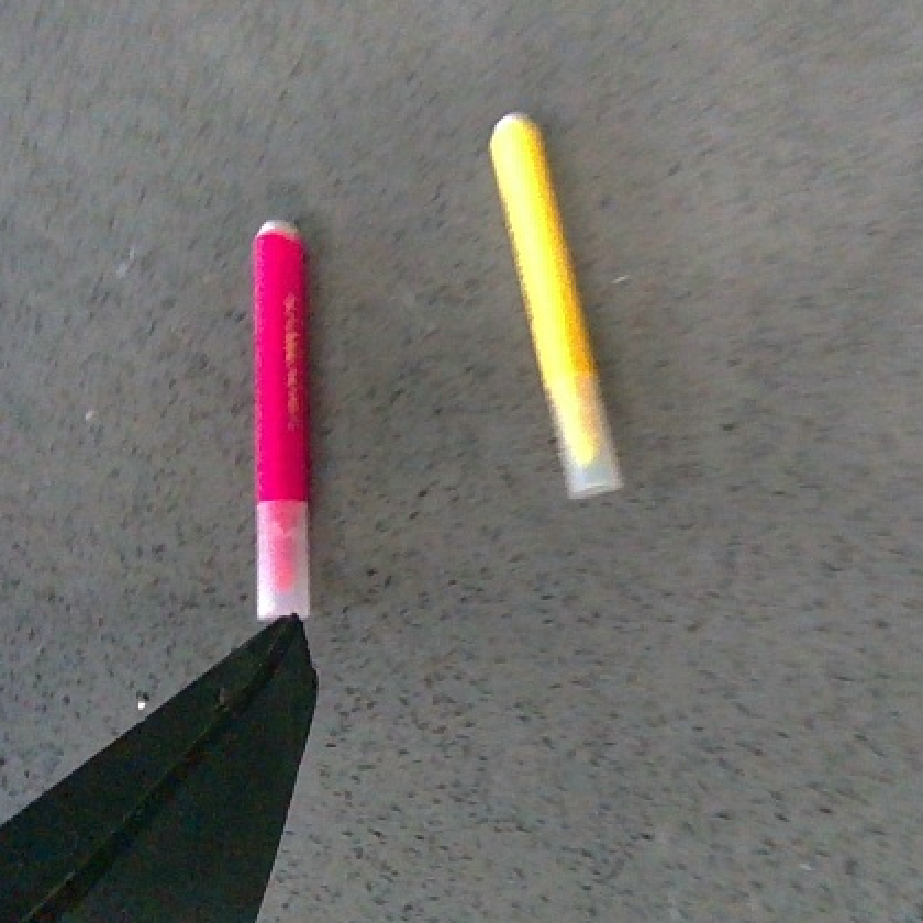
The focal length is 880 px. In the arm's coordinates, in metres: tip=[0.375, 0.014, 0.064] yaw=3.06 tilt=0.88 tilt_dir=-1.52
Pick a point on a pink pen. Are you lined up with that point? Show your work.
Pink pen: pixel (282, 350)
Where the gripper would land if lowered straight down: (695, 717)
Gap right in the image: about -0.136 m
Gap up in the image: about 0.117 m
Image right, in the arm's axes = (cos(yaw), sin(yaw)) = (cos(3.06), sin(3.06)) = (-0.997, 0.082)
Image up, in the arm's axes = (-sin(yaw), cos(yaw)) = (-0.082, -0.997)
Move = gap right * image right + gap up * image up = -0.136 * (-0.997, 0.082) + 0.117 * (-0.082, -0.997) = (0.126, -0.128) m
Target = tip + move = (0.375, 0.014) + (0.126, -0.128) = (0.501, -0.114) m
Distance to move = sqrt(0.126^2 + (-0.128)^2) = 0.180 m
Lined up (within 0.02 m)? 0.180 >= 0.02, so no
